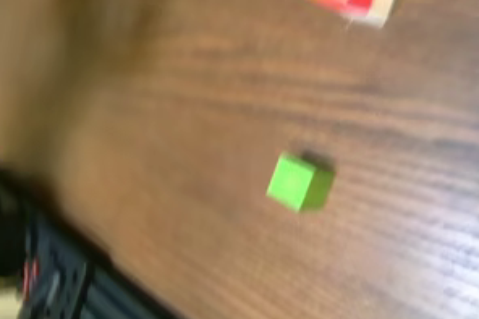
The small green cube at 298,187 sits 31.4 cm from the camera.
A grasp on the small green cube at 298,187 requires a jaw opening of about 3.4 cm.
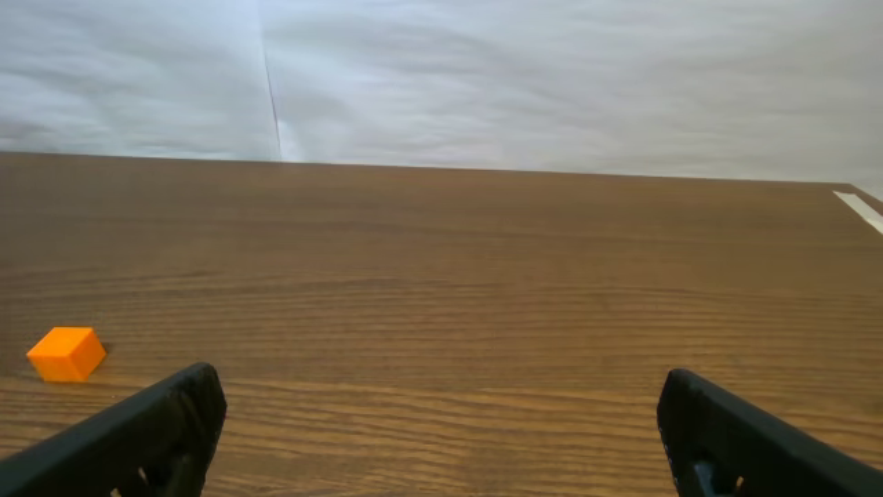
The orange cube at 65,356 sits 28.9 cm from the camera.
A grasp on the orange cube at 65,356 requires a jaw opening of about 4.3 cm.
